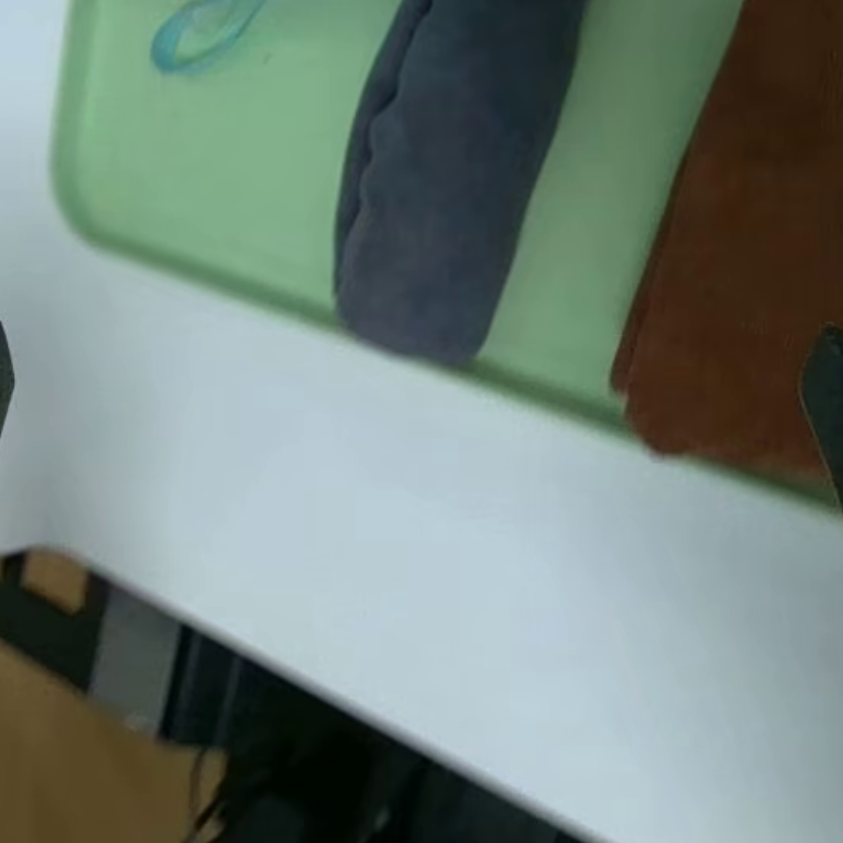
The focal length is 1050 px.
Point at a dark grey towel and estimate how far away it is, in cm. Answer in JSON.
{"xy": [465, 90], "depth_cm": 29.2}
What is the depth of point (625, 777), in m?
0.347
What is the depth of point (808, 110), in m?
0.246
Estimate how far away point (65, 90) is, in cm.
42.9
